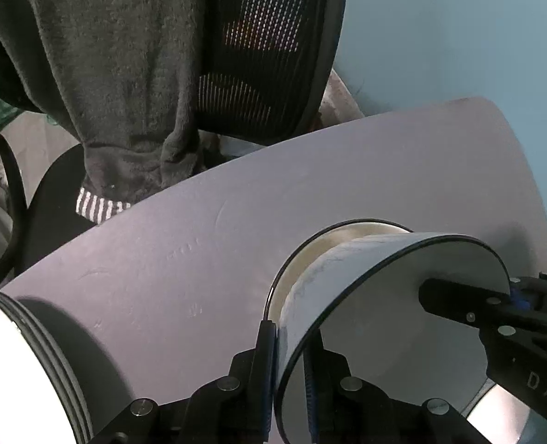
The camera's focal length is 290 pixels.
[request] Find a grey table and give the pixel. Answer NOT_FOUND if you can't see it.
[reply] (197, 245)
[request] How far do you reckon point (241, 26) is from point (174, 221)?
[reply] Approx. 0.165 m.
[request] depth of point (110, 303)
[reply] Approx. 0.164 m.
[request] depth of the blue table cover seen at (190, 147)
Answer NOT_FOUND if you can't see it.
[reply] NOT_FOUND
